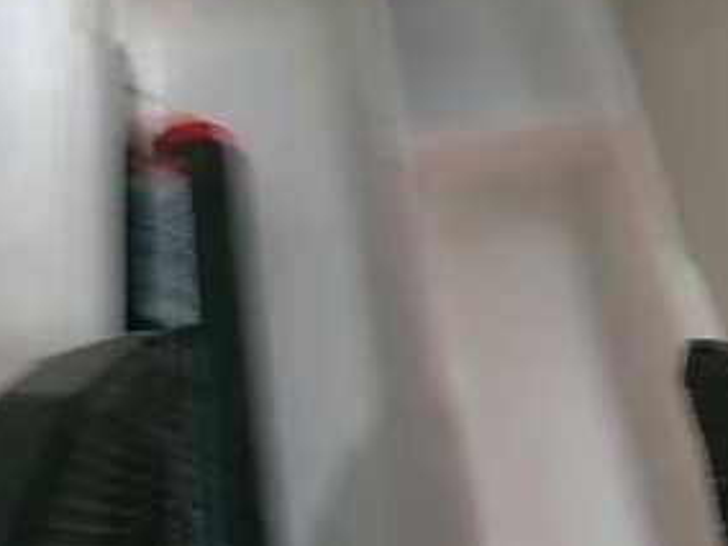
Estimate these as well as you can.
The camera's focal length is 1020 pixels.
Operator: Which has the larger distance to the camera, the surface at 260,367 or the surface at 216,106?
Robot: The surface at 216,106 is more distant.
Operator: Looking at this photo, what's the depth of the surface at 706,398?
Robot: I'd estimate 3.9 in.
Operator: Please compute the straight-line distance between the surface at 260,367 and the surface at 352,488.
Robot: Looks like 0.9 in.
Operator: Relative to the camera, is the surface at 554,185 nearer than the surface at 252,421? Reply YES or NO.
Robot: NO
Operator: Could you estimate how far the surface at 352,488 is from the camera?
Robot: It's roughly 5.8 in from the lens.
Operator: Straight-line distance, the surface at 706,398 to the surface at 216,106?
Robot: Estimated: 4.2 in.
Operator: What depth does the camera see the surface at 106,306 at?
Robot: I'd estimate 6.0 in.
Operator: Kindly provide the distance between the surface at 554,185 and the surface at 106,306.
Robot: About 2.9 in apart.
